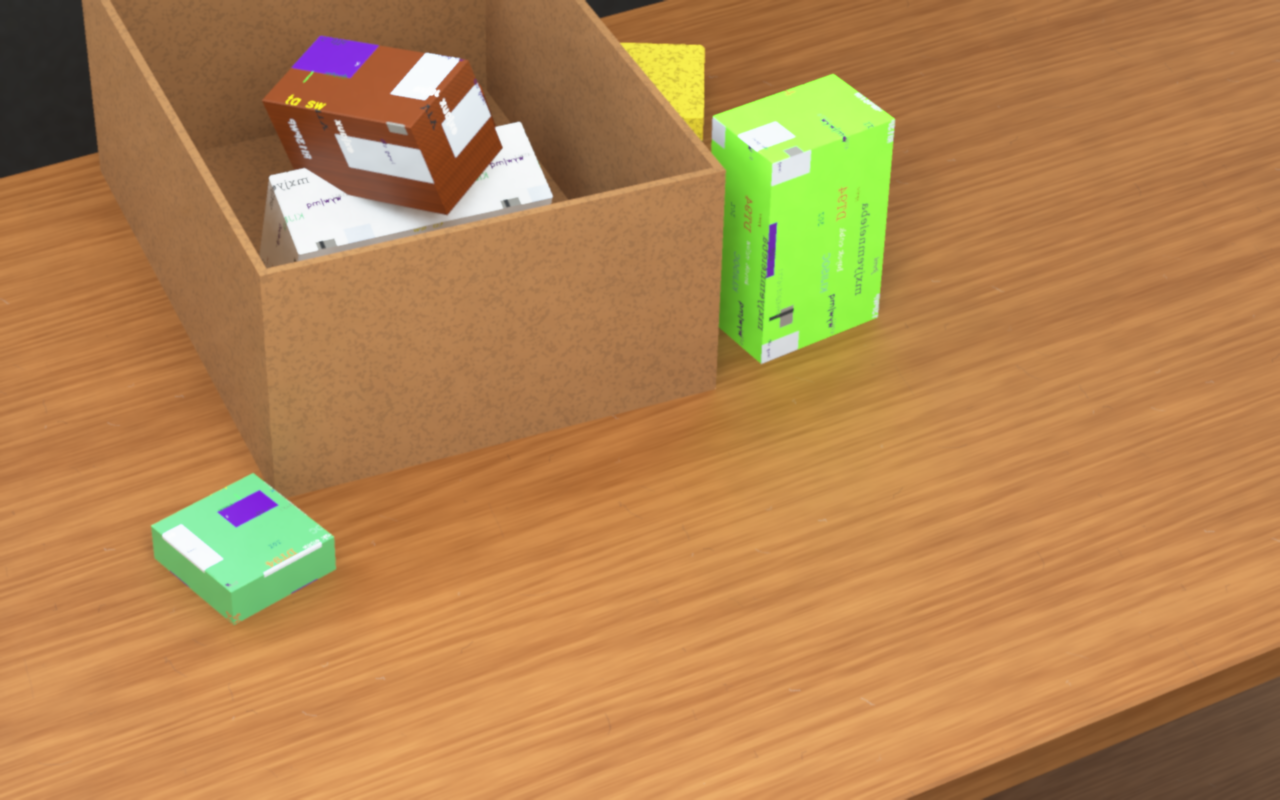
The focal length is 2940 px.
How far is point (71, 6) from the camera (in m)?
2.42
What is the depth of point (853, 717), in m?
1.68
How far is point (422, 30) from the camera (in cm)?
214.2
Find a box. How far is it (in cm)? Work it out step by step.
Pixel: (385, 123)
Endpoints: (263, 99), (502, 146)
Apparent size = √((502 - 263)² + (146 - 99)²) = 244 px
Real size ≈ 15.4 cm
Depth = focal length · real size / apparent size = 2940 · 15.4 / 244 = 185.6 cm
